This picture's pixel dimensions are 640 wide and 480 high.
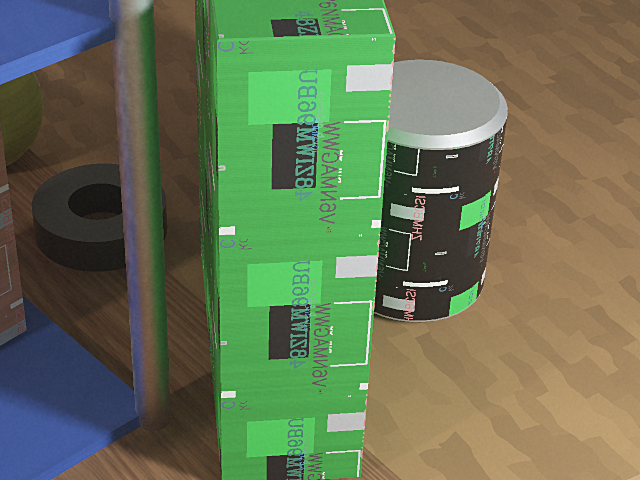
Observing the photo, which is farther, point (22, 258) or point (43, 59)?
point (22, 258)

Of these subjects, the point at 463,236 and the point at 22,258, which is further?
the point at 22,258

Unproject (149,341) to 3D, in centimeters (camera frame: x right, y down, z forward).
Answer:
(-7.2, 4.3, 57.8)

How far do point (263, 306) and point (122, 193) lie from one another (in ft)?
0.233

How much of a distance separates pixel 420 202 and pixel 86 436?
7.15 inches

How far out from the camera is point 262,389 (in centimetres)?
55.3

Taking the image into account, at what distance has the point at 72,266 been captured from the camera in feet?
2.286

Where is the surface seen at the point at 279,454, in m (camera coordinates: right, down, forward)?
(-0.017, 0.090, 0.577)

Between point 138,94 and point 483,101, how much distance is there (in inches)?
7.53

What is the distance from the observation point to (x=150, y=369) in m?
0.588

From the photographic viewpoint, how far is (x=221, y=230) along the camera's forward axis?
0.501 meters

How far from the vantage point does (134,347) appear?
58.3cm

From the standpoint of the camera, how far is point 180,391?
631 mm

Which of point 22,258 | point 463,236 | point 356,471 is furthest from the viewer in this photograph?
point 22,258

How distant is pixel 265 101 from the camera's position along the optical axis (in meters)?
0.470

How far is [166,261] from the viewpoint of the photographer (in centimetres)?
70.6

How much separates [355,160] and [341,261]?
0.046 m
